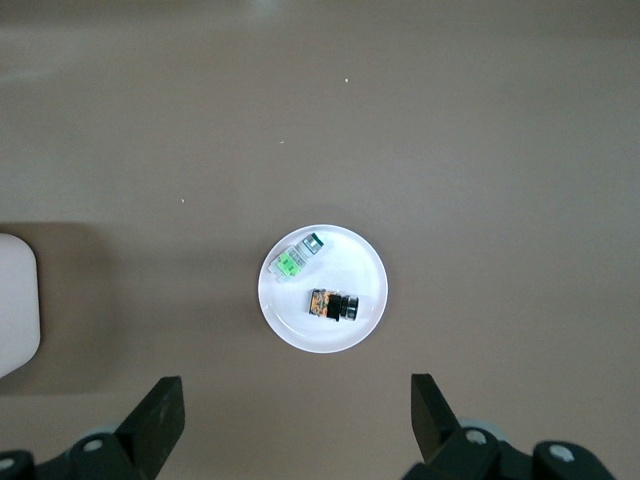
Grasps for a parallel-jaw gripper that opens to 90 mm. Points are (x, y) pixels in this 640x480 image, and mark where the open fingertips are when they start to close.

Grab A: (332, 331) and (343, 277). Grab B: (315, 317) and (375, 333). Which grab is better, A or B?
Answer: A

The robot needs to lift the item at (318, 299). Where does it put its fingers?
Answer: [[329, 322], [337, 284]]

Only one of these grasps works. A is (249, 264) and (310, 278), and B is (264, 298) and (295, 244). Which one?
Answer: A

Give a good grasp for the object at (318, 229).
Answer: [[296, 223], [304, 277]]

